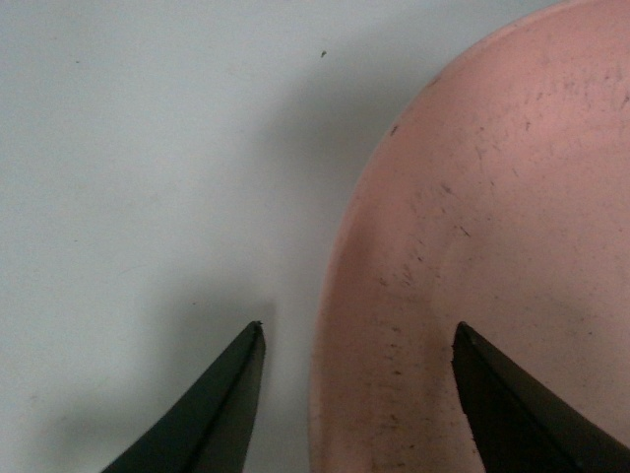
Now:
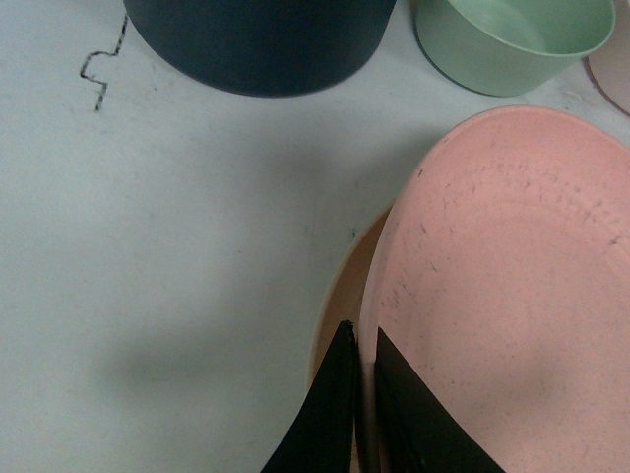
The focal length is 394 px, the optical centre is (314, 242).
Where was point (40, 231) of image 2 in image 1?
out of view
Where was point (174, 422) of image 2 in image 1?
out of view
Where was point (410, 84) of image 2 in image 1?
out of view
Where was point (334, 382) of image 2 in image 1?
on the gripper
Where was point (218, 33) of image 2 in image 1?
out of view
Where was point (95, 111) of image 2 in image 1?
out of view
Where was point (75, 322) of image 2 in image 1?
out of view
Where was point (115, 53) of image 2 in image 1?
out of view
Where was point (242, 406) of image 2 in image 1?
out of view
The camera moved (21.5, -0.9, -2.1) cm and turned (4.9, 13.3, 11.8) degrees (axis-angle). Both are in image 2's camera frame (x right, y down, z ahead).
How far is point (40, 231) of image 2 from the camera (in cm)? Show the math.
Same point in image 1: out of view, so can't triangulate
Depth by eye ≈ 17.0 cm
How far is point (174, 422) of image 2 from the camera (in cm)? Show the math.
Same point in image 1: out of view, so can't triangulate
Depth by eye ≈ 14.9 cm
